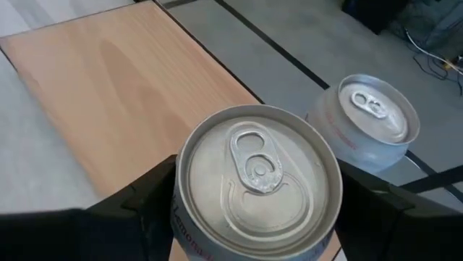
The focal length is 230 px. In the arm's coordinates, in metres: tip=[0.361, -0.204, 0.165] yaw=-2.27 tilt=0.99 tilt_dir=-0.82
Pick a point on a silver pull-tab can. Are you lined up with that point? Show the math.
Silver pull-tab can: pixel (257, 182)
Where the gripper would land if lowered vertically: (252, 169)
Error right in the image ≈ -0.006 m (measured in the arm's xy plane; from this camera angle, the point appears right of the landing spot)
Error up in the image ≈ -0.018 m
Image right, in the arm's axes = (cos(yaw), sin(yaw)) = (cos(-2.27), sin(-2.27)) = (-0.644, -0.765)
Image up, in the arm's axes = (-sin(yaw), cos(yaw)) = (0.765, -0.644)
Move = error right * image right + error up * image up = -0.006 * (-0.644, -0.765) + (-0.018) * (0.765, -0.644) = (-0.010, 0.016) m
New position = tip + move = (0.361, -0.204) + (-0.010, 0.016) = (0.351, -0.188) m
Distance to move = sqrt((-0.010)^2 + 0.016^2) = 0.019 m
Lined up (within 0.02 m)? 0.019 < 0.02, so yes
